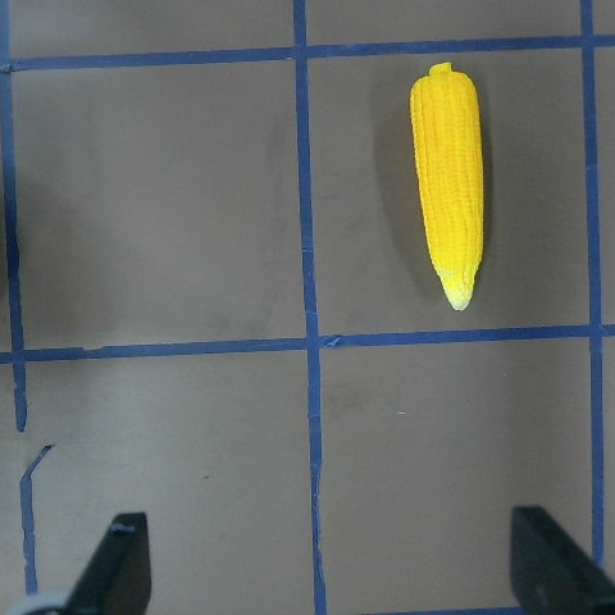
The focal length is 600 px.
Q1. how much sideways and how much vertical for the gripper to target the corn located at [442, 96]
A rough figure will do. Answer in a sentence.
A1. Jog 0.10m to the right and 0.19m up.

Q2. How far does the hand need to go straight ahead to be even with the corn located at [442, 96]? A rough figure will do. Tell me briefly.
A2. Roughly 0.30m.

